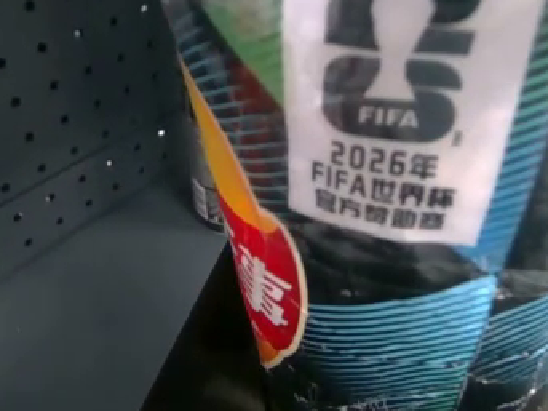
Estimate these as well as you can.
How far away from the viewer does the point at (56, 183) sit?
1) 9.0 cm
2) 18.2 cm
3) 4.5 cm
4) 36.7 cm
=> 4)
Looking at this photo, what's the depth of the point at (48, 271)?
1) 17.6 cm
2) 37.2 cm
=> 2)
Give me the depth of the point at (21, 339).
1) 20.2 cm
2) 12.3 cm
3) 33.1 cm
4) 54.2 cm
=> 3)
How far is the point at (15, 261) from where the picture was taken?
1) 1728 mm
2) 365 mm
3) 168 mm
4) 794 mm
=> 2)
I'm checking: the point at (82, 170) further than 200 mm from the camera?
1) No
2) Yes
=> 2)
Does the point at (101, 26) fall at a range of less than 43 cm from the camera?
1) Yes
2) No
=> 1)
